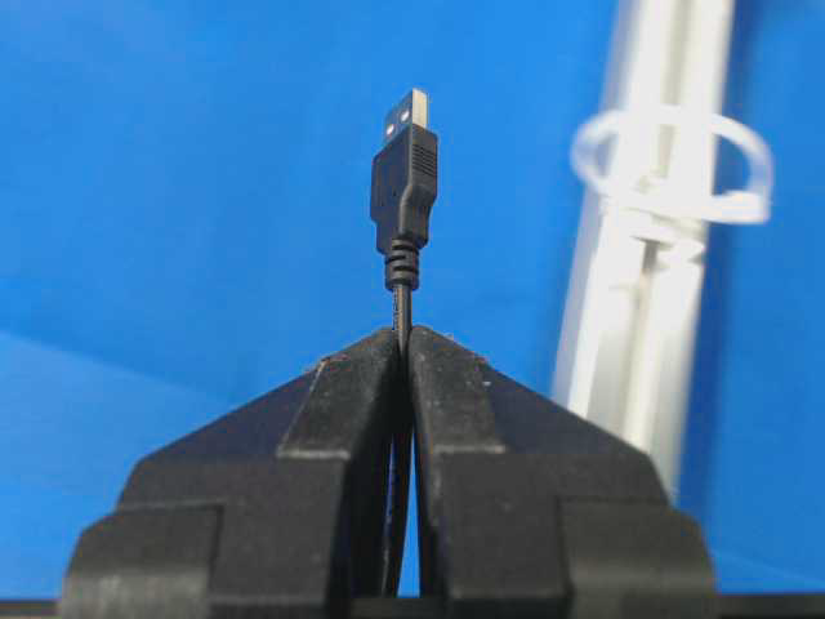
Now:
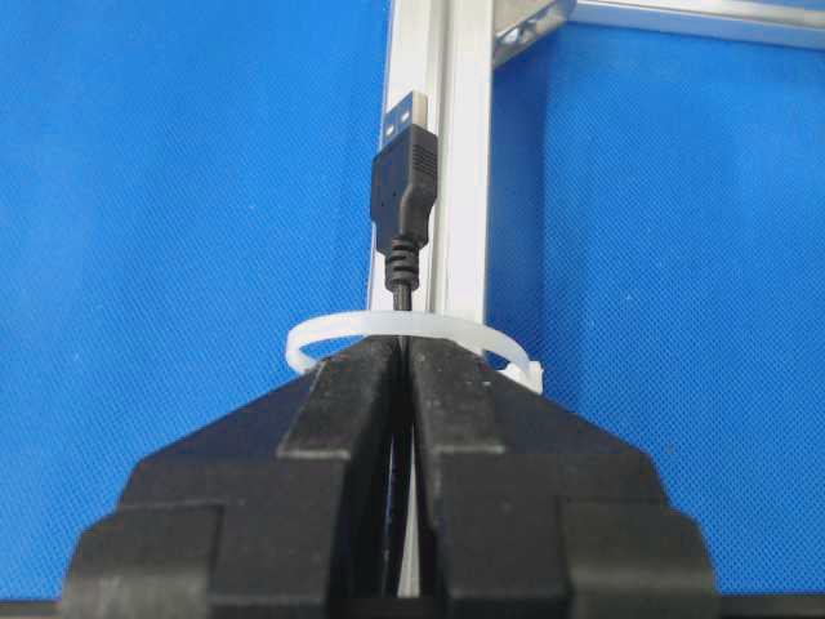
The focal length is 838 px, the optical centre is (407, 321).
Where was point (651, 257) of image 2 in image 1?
out of view
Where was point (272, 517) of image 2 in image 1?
on the gripper
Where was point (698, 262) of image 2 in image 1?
out of view
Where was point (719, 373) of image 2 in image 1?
out of view
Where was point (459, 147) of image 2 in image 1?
[692, 35]
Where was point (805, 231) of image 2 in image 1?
out of view
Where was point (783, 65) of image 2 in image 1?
out of view
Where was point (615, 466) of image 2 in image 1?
on the gripper
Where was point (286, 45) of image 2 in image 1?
out of view
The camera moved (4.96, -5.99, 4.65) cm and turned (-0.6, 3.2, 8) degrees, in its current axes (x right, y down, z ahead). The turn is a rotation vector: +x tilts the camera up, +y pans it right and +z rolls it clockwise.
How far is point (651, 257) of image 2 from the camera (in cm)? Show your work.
Same point in image 1: out of view, so can't triangulate
Depth ≈ 25.4 cm
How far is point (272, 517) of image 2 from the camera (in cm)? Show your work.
Same point in image 1: it moves with the camera, so can't triangulate
Depth ≈ 8.0 cm
